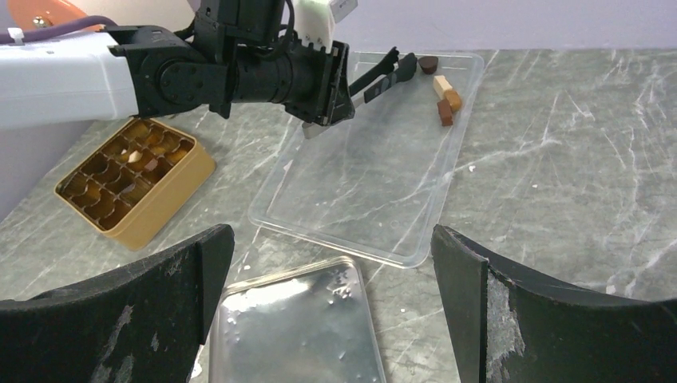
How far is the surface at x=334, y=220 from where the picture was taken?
45.2 cm
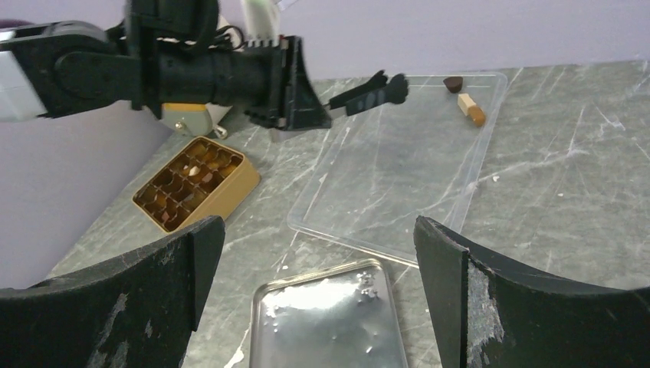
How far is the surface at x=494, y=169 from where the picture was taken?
46.0 cm
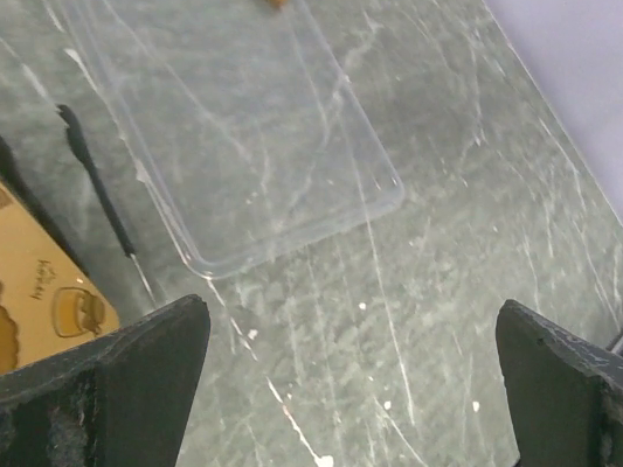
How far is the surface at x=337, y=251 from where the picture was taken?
49.5 cm
